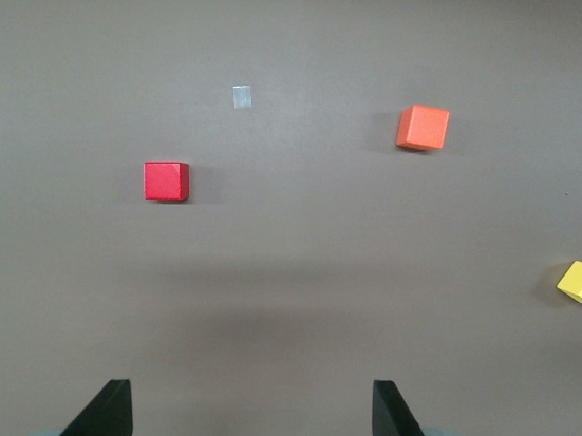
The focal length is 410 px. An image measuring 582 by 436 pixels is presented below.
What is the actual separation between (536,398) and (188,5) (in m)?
0.786

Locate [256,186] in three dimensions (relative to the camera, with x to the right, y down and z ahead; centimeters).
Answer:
(-5.0, -4.5, 58.4)

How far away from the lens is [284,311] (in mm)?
611

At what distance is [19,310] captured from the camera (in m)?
0.589

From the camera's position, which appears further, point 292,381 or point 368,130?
point 292,381

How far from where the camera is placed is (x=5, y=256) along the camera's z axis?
1.895 feet

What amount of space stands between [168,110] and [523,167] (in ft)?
1.677

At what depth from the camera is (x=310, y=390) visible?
0.629 meters

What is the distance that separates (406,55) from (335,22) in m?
0.106

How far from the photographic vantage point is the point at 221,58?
1.832 feet

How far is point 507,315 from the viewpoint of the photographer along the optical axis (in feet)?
2.068

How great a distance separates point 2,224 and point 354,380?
1.878 feet

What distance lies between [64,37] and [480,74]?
1.860 feet

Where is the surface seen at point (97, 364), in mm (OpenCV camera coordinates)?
(-296, 225, 605)

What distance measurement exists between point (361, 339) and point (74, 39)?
0.588 metres

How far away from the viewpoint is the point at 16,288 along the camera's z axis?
58.5cm

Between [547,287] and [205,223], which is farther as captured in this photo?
[547,287]

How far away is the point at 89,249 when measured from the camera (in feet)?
1.912

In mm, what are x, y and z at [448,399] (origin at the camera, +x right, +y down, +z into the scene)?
(251, 290, 645)

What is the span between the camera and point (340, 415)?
2.090ft

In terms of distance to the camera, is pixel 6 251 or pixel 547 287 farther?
pixel 547 287
